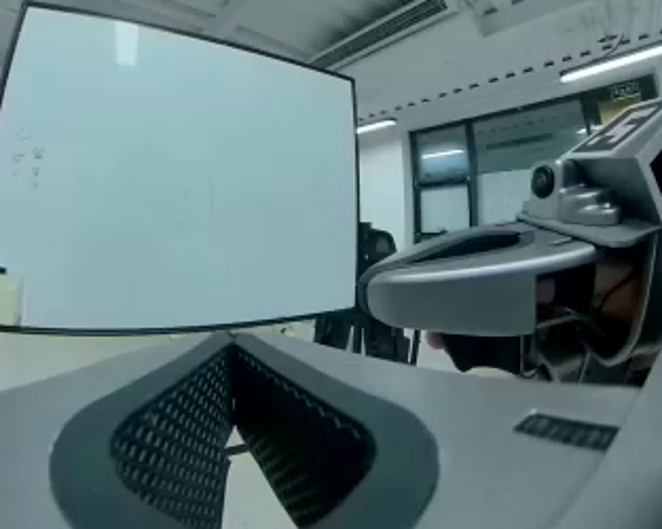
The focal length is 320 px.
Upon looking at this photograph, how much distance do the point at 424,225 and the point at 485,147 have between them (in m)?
1.567

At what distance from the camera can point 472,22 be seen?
220.0 centimetres

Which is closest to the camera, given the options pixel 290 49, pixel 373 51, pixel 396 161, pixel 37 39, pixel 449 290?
pixel 449 290

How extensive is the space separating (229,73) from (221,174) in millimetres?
334

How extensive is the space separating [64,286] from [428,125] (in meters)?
5.414

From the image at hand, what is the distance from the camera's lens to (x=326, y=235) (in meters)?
1.133

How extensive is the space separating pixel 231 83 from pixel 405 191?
467.2cm

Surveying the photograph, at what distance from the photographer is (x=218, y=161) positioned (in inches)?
33.13

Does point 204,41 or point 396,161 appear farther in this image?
point 396,161

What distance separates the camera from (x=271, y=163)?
0.958m

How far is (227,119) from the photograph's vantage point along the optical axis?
0.840 metres

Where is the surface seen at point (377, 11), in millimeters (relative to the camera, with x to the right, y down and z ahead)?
(544, -2132, 2281)

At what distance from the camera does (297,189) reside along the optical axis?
1031 mm

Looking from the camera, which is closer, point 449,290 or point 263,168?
point 449,290

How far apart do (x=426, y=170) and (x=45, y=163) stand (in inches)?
211.42

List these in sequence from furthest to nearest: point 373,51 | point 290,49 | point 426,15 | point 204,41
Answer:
point 290,49 → point 373,51 → point 426,15 → point 204,41

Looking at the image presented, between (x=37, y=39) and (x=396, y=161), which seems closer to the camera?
(x=37, y=39)

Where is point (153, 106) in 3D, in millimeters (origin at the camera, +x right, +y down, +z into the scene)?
(-470, -414, 691)

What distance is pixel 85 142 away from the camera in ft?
1.946

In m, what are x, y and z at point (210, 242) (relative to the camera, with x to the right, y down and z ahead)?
(-0.334, -0.053, 0.857)

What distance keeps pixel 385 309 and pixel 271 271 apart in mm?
863

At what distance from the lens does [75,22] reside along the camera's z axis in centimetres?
49.6

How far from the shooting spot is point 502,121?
449.4cm
